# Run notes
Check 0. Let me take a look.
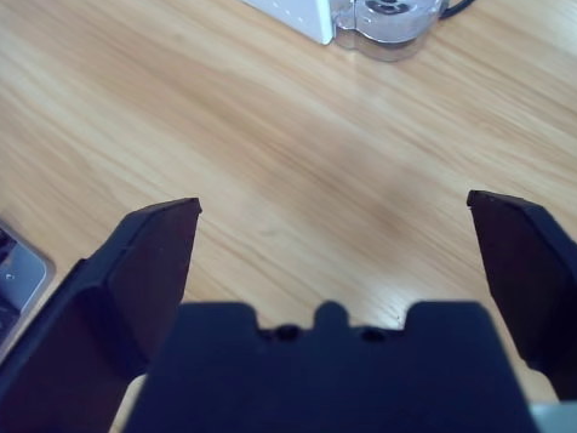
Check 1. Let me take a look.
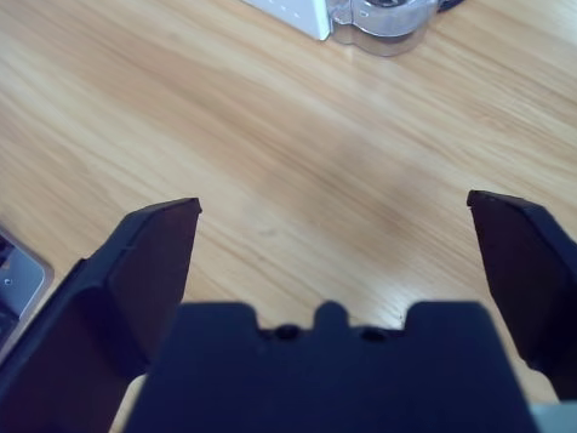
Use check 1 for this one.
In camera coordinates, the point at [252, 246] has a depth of 28 centimetres.
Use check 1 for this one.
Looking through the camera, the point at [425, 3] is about 23 centimetres away.
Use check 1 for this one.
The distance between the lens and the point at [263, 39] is 30 centimetres.
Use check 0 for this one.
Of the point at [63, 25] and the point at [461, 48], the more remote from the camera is the point at [63, 25].
